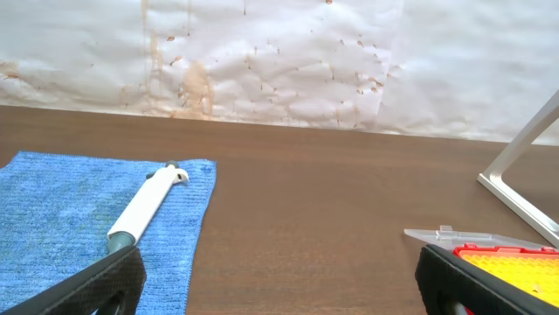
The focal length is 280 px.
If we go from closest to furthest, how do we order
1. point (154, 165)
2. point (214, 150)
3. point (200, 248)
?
point (200, 248) → point (154, 165) → point (214, 150)

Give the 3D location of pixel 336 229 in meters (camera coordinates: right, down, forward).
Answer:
(0.080, 0.090, 0.358)

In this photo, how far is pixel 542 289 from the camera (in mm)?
237

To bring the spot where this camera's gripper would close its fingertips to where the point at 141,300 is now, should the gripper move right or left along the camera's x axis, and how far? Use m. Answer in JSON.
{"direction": "left", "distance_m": 0.118}

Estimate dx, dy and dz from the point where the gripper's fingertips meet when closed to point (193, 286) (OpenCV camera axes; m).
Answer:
(-0.077, 0.086, 0.173)

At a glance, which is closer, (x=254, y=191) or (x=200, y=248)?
(x=200, y=248)

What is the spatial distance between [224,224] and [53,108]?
510 millimetres

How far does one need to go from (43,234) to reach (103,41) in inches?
15.44

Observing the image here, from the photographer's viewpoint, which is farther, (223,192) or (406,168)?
(406,168)

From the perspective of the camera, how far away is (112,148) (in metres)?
0.48

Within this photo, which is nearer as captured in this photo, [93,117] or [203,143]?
[203,143]

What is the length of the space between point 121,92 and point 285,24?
359 millimetres

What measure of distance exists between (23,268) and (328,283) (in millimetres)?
295

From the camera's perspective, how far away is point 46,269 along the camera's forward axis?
266mm

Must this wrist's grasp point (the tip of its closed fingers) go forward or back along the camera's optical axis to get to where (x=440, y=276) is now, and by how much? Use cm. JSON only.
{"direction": "back", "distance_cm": 1.8}

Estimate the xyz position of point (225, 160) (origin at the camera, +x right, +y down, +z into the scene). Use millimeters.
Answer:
(-80, 3, 477)

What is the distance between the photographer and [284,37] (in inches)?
21.52

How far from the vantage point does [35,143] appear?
46.7 cm

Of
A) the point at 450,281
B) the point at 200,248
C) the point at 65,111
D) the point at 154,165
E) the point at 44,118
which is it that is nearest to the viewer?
the point at 450,281

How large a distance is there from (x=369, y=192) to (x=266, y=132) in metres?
0.25

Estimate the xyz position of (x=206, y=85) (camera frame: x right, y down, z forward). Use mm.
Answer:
(-137, -151, 583)

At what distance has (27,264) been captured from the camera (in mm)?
269

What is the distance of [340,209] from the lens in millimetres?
394

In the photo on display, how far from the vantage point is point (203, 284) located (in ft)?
0.89

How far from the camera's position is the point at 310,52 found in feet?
1.84

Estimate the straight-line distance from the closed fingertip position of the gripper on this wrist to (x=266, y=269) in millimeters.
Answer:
214

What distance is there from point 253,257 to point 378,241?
0.510 ft
